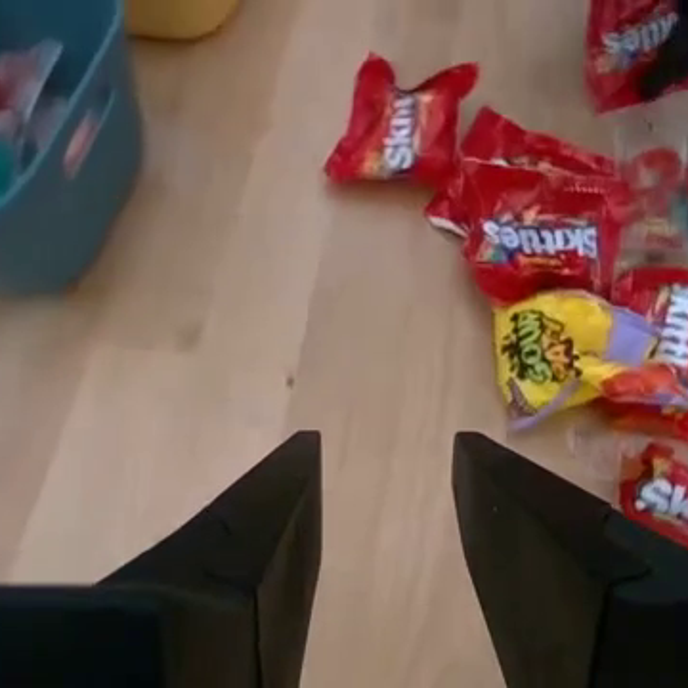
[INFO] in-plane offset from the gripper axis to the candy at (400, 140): Right by 17 millimeters, then up by 49 millimeters
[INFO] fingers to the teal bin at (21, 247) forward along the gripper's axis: 147 millimeters
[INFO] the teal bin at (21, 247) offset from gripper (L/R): Left by 138 millimeters
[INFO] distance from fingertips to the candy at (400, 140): 229 millimeters
